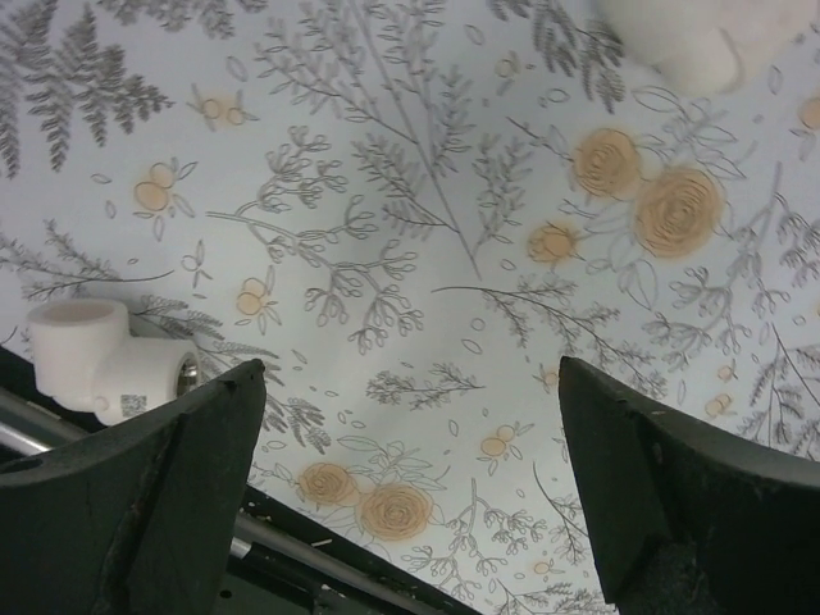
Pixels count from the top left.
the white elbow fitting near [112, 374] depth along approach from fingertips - 23 millimeters
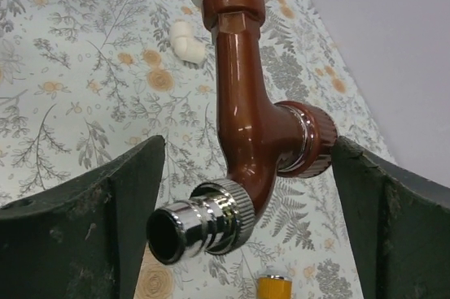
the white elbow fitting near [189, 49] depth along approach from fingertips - 292 millimeters
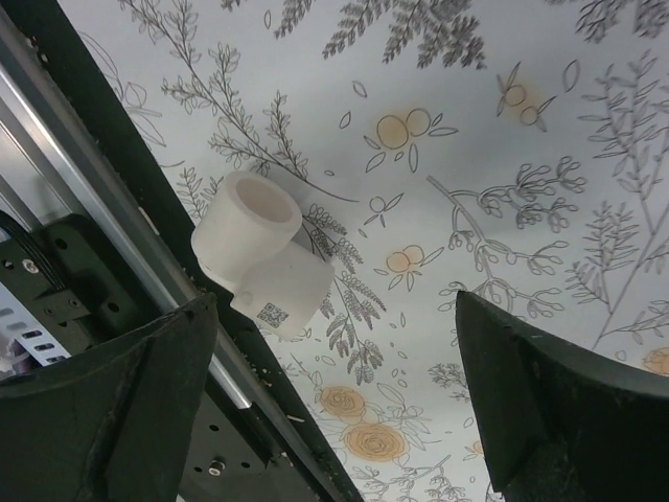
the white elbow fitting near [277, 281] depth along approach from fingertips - 11 millimeters
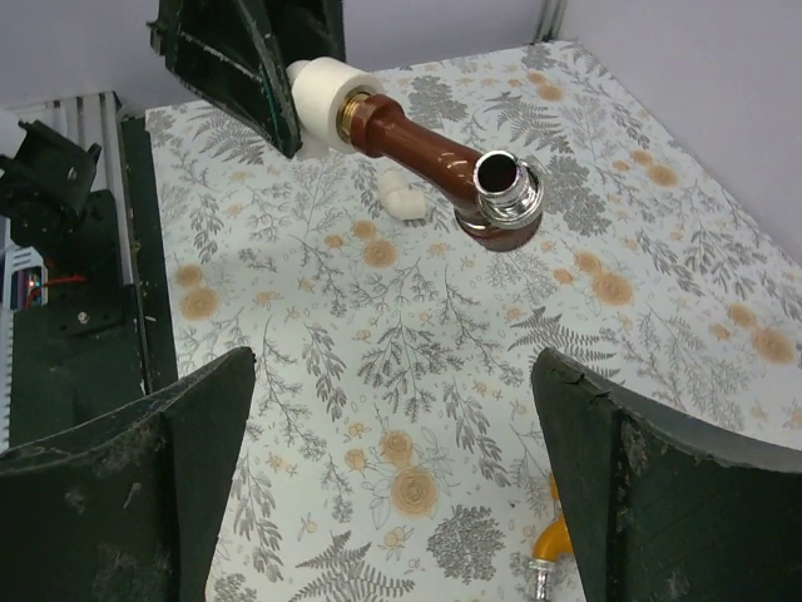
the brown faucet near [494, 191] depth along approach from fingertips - 46 millimeters
